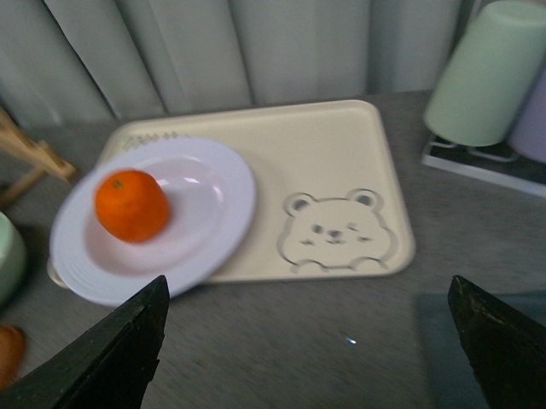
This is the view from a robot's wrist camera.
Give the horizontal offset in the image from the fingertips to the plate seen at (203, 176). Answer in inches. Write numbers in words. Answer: left by four inches
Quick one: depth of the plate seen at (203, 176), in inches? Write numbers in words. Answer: seventeen inches
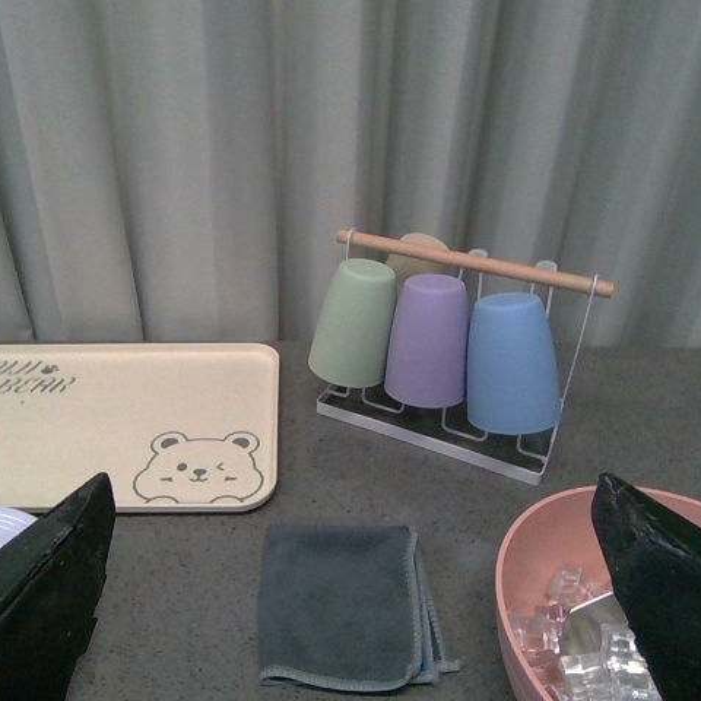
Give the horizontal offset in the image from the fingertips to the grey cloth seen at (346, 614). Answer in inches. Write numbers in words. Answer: right by one inch
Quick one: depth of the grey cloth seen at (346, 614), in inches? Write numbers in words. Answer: sixteen inches
